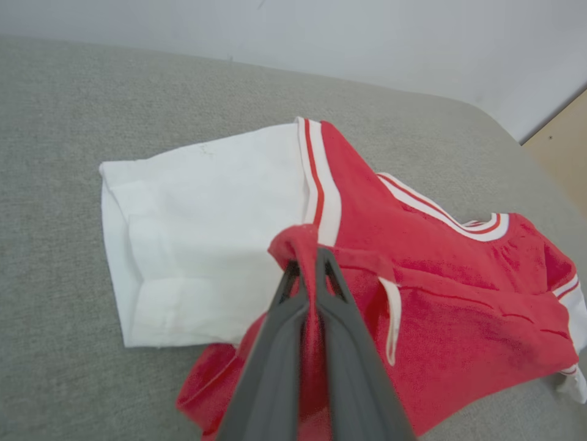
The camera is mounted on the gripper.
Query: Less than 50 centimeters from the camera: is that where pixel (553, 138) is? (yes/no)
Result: No.
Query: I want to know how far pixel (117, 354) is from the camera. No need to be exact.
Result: Roughly 13 centimeters.
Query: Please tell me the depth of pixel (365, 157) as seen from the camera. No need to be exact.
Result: Roughly 28 centimeters.
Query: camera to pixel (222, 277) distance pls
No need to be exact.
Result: Roughly 14 centimeters.
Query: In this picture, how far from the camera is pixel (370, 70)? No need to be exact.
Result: Roughly 64 centimeters.
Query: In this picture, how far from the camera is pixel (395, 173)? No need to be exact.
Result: Roughly 28 centimeters.
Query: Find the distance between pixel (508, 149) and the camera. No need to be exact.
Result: Roughly 47 centimeters.
